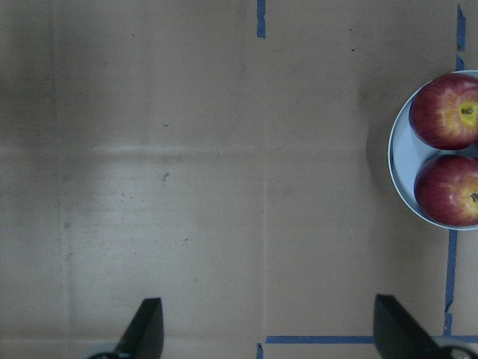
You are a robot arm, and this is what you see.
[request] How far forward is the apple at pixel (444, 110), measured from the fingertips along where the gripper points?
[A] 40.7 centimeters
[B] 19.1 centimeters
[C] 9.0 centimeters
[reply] [B] 19.1 centimeters
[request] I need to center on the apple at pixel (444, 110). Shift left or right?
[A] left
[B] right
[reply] [B] right
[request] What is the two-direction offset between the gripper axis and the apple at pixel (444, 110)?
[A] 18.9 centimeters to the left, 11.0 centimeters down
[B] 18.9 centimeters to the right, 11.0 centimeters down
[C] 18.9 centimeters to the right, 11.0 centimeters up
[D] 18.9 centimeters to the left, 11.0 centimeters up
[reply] [C] 18.9 centimeters to the right, 11.0 centimeters up
